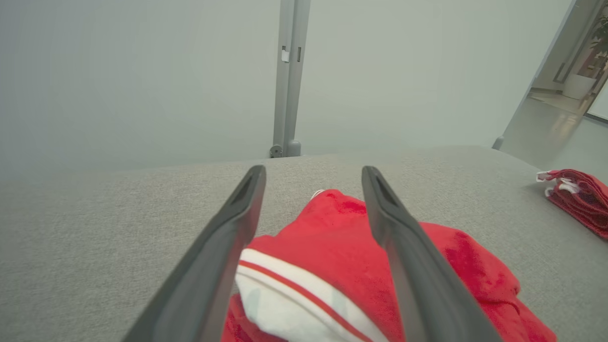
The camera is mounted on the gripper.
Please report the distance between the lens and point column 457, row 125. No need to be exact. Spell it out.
Ninety-one centimetres
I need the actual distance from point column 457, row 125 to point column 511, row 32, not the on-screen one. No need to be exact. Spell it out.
Thirty-four centimetres
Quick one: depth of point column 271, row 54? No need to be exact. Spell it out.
Fifty-six centimetres
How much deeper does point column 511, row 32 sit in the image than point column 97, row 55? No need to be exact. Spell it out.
Thirty centimetres
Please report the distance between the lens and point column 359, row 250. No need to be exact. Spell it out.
Sixteen centimetres
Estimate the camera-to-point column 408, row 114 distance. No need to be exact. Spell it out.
Eighty-one centimetres
